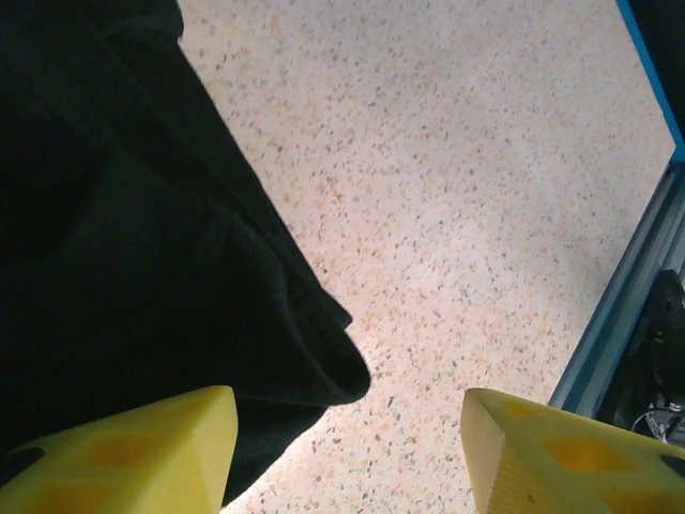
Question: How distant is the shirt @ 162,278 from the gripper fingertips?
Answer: 9.0 centimeters

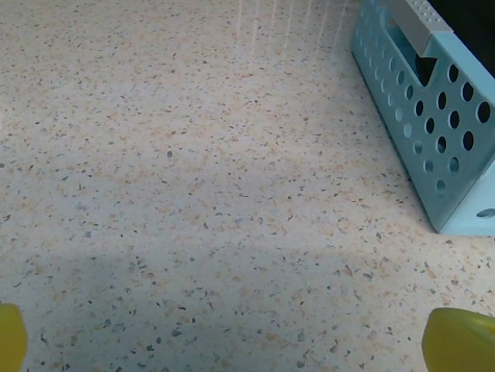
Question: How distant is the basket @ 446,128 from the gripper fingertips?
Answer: 15.6 centimeters

